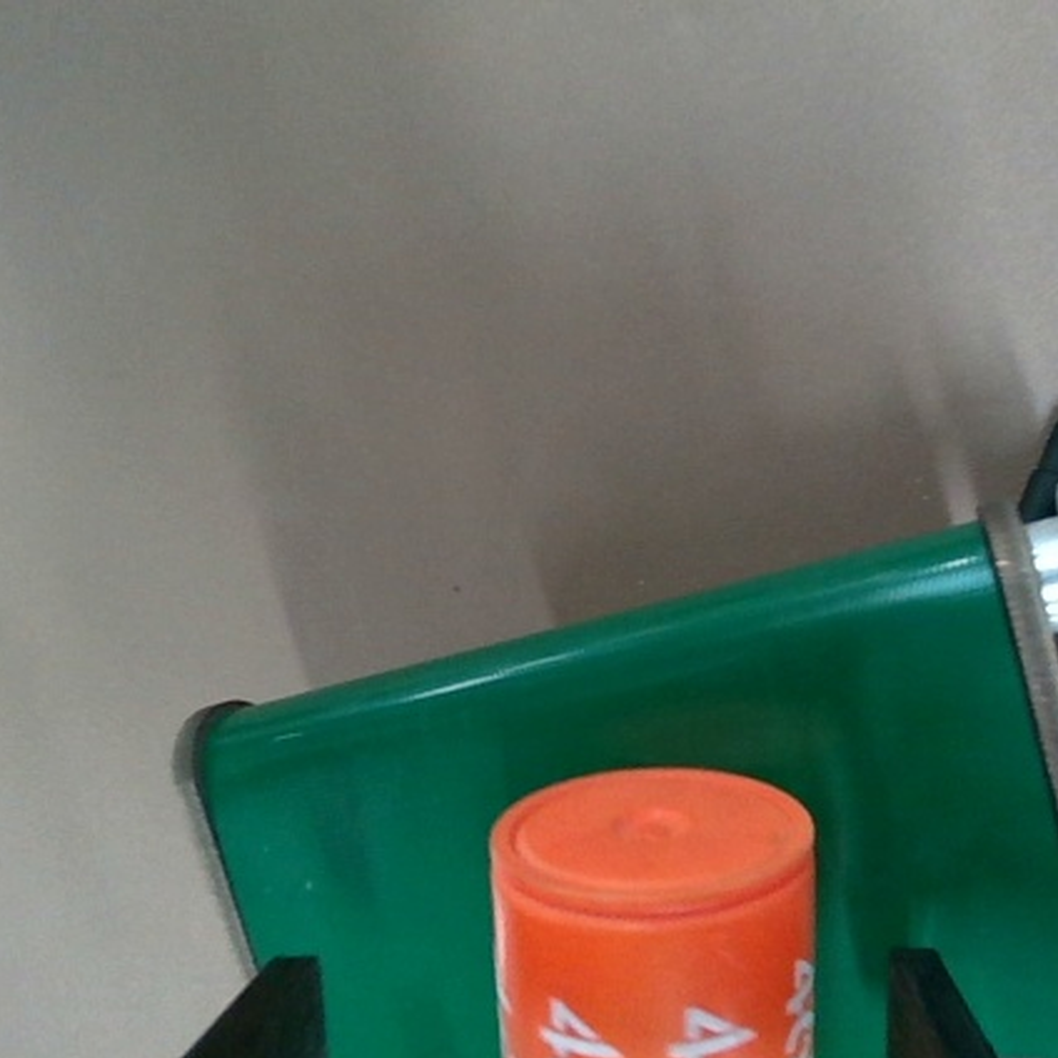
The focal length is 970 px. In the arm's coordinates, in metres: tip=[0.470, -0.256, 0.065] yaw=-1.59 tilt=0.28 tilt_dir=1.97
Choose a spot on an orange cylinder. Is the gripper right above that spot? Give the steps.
Orange cylinder: at (650, 887)
Going straight down, the gripper lands at: (611, 975)
Offset right in the picture ≈ 0.015 m
Offset up in the picture ≈ 0.032 m
Picture right, in the arm's axes = (cos(yaw), sin(yaw)) = (cos(-1.59), sin(-1.59)) = (-0.019, -1.000)
Picture up, in the arm's axes = (-sin(yaw), cos(yaw)) = (1.000, -0.019)
Move = offset right × picture right + offset up × picture up = 0.015 × (-0.019, -1.000) + 0.032 × (1.000, -0.019) = (0.032, -0.016) m
Target = tip + move = (0.470, -0.256) + (0.032, -0.016) = (0.502, -0.272) m
Length of the move = √(0.032² + (-0.016)²) = 0.036 m
Lined up (within 0.02 m)? 0.036 ≥ 0.02, so no
